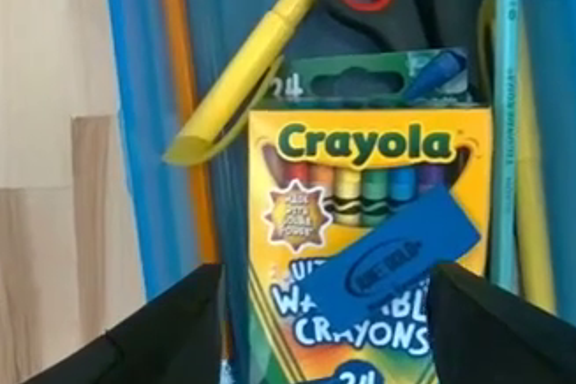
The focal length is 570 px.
Operator: In Hebrew reading order, which of the blue eraser located at <398, 261> or the teal pencil located at <509, 46> would be read first?
Robot: The teal pencil.
Operator: If every pixel's y is replaced by the image height minus y, which side of the teal pencil located at <509, 46> does the blue eraser located at <398, 261> land on, right or left?
Robot: Left.
Operator: Viewed upside down, would the teal pencil located at <509, 46> look higher in the photo than the blue eraser located at <398, 261>?
Robot: No.
Operator: Using the usual image convention with the origin at the top-left corner, which has a smaller row index: the teal pencil located at <509, 46> or the blue eraser located at <398, 261>?
Robot: The teal pencil.
